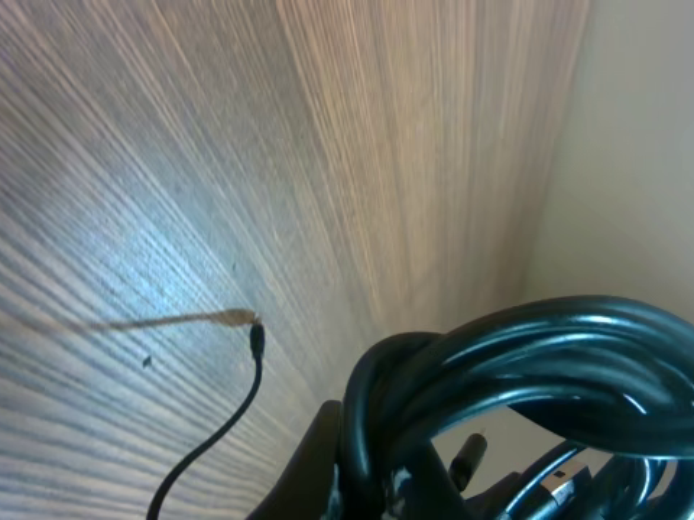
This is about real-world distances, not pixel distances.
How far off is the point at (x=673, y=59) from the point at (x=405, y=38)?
14.8 inches
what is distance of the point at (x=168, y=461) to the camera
10.8 inches
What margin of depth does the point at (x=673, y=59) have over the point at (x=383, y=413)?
14.8 inches
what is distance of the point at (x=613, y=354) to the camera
3.7 inches
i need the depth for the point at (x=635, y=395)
3.7 inches
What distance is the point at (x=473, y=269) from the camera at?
23.1 inches
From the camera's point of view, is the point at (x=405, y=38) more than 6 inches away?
yes
